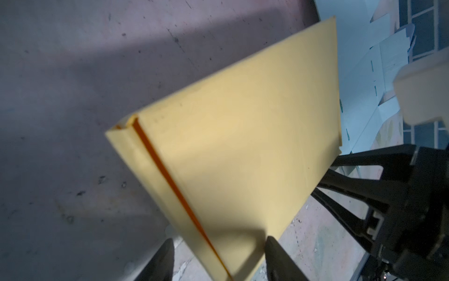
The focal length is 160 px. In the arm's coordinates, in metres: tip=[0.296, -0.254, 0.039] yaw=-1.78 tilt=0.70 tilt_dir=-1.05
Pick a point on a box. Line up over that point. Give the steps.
Box: pixel (242, 133)
Going straight down, the gripper lands at: (217, 244)
Gap right in the picture ≈ 0.002 m
Gap up in the picture ≈ 0.060 m
Picture right, in the arm's axes = (cos(yaw), sin(yaw)) = (cos(-1.78), sin(-1.78)) = (-0.208, -0.978)
Picture up, in the arm's axes = (-sin(yaw), cos(yaw)) = (0.978, -0.208)
Move = gap right × picture right + gap up × picture up = 0.002 × (-0.208, -0.978) + 0.060 × (0.978, -0.208) = (0.058, -0.014) m
Target = tip + move = (0.296, -0.254) + (0.058, -0.014) = (0.354, -0.268) m
Distance to move = √(0.058² + (-0.014)²) = 0.060 m
Lined up before moving (within 0.02 m)? 0.060 ≥ 0.02, so no
